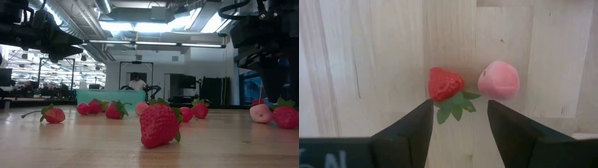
I'd like the distance from the camera to the pink fruit located at x=499, y=80. I need it in cm. Answer in JSON.
=> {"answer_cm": 10.9}
The pink fruit located at x=499, y=80 right of the gripper? Answer in JSON.
=> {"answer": true}
In the gripper's own coordinates, how far up or down is the pink fruit located at x=499, y=80 from its approach axis (cm)? Answer in JSON. Count down as positive.
=> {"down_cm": -2.0}
